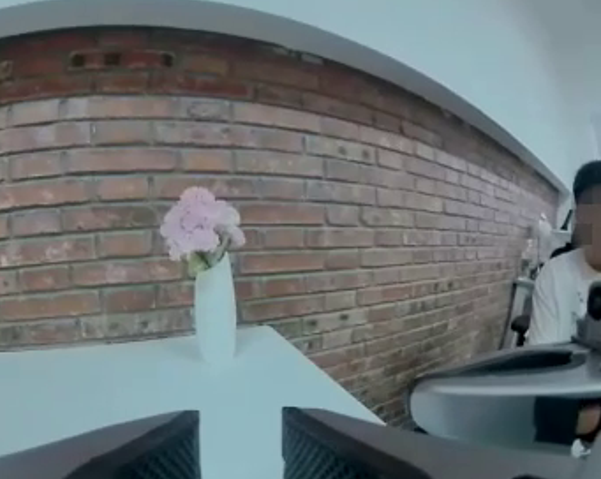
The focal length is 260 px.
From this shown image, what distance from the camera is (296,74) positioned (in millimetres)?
661

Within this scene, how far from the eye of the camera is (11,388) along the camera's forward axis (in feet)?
0.76

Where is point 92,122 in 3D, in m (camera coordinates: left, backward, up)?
(0.405, -0.433, 0.262)

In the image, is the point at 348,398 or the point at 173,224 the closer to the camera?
the point at 348,398

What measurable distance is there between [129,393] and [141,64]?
2.154 ft

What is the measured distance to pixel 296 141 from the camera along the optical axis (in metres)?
0.67

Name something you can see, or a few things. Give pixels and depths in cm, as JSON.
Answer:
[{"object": "vase", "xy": [212, 307], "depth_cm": 42.1}]

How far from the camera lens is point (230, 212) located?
404 mm

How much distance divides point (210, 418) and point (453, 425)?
31.1 cm

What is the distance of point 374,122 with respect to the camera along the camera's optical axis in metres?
0.79

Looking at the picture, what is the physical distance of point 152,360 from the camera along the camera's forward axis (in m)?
0.41

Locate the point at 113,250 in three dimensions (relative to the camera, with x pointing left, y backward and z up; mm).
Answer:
(376, -459, -11)

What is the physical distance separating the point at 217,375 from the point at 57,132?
1.902 feet

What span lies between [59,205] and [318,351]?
0.74 m

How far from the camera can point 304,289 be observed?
686 mm

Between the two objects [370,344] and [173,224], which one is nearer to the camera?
[173,224]

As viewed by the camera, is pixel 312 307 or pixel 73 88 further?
pixel 312 307

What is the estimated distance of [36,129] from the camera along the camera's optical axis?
371 mm
